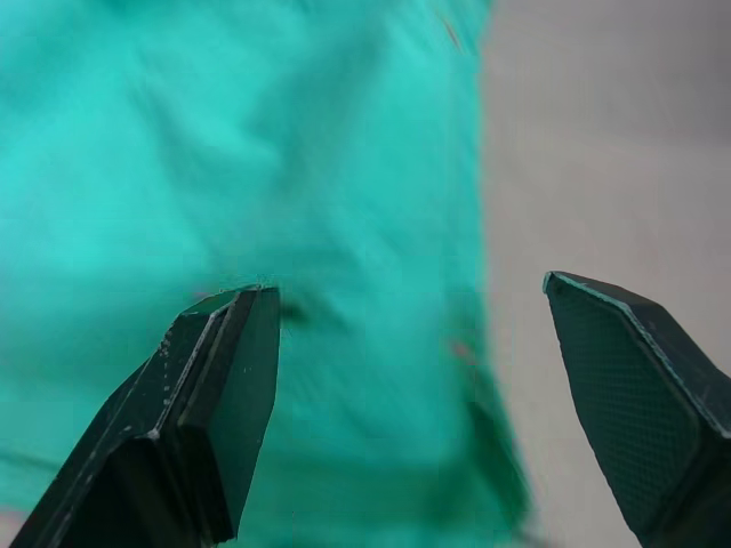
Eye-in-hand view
(1) Depth estimate for the spot at pixel x=173, y=525, please.
[1] 0.061 m
[2] 0.121 m
[3] 0.031 m
Solution: 1
(2) Depth estimate for the spot at pixel x=667, y=493, please.
[1] 0.030 m
[2] 0.128 m
[3] 0.062 m
[4] 0.015 m
Solution: 3
(3) Depth estimate for the spot at pixel x=201, y=211, please.
[1] 0.255 m
[2] 0.148 m
Solution: 2
(4) Depth estimate for the spot at pixel x=187, y=397, please.
[1] 0.103 m
[2] 0.301 m
[3] 0.060 m
[4] 0.176 m
Solution: 3
(5) Depth estimate for the spot at pixel x=195, y=215, please.
[1] 0.147 m
[2] 0.245 m
Solution: 1
